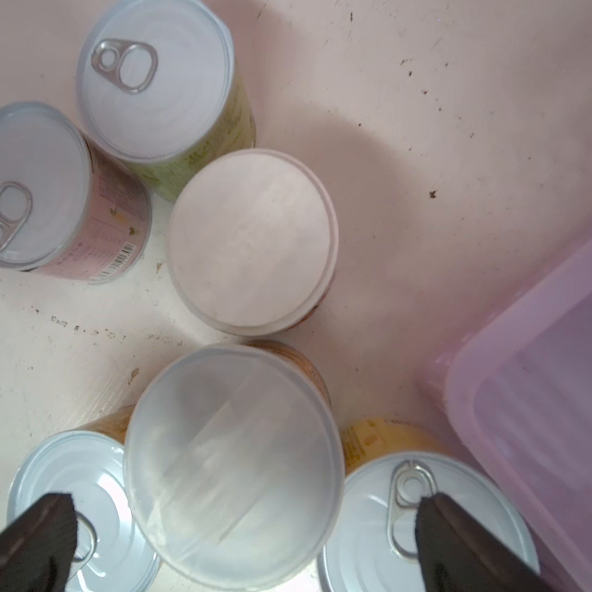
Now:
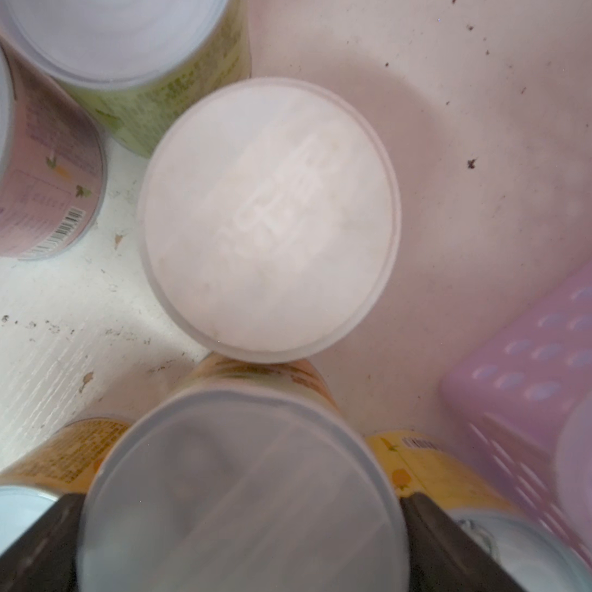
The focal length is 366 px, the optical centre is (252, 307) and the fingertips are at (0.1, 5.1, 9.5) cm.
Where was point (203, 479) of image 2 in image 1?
[203, 399]
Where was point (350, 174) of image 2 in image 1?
[300, 206]
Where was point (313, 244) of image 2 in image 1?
[278, 253]
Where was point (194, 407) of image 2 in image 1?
[198, 360]
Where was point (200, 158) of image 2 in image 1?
[203, 202]
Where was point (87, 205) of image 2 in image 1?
[137, 241]
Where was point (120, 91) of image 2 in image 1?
[158, 162]
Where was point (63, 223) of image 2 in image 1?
[120, 254]
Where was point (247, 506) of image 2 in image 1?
[230, 416]
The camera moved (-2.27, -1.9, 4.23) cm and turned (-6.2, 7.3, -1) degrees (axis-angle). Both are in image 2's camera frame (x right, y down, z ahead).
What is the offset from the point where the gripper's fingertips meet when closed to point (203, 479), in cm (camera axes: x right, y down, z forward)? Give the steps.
In image 1: (203, 399)
Lens distortion: small
With the camera's turn undone = (203, 399) rotated by (6.2, -7.3, 1) degrees = (155, 358)
Parallax in y = 358 − 479 = -121 px
Pixels from centre = 358 − 307 = 51 px
Depth = (focal length × move down − pixels from centre × move ahead) ÷ parallax = (366 × (-1.9) − 51 × 4.23) ÷ (-121) = (-695.4 − 215.73) ÷ (-121) = -911.13 ÷ (-121) = 7.5 cm
Right of the camera ≈ -1.0 cm
Down from the camera ≈ 3.3 cm
From the fingertips = (right, down, depth) − fingertips = (-1.0, 3.3, 7.5) − (0.1, 5.1, 9.5) = (-1.1, -1.8, -2.0) cm
If I closed now, would that point be between the fingertips? no
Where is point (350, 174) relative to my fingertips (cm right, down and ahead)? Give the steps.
In image 1: (300, 206)
Lens distortion: small
With the camera's turn undone = (300, 206) rotated by (6.2, -7.3, 1) degrees = (256, 163)
Parallax in x = 256 − 350 = -94 px
Pixels from centre = 256 − 252 = 4 px
Depth = (focal length × move right − pixels from centre × move ahead) ÷ parallax = (366 × (-2.27) − 4 × 4.23) ÷ (-94) = (-830.82 − 16.92) ÷ (-94) = -847.74 ÷ (-94) = 9.0 cm
Right of the camera ≈ 2.4 cm
Down from the camera ≈ -3.1 cm
From the fingertips = (right, down, depth) − fingertips = (2.4, -3.1, 9.0) − (0.1, 5.1, 9.5) = (2.3, -8.2, -0.5) cm
If I closed now, would that point be between the fingertips? no
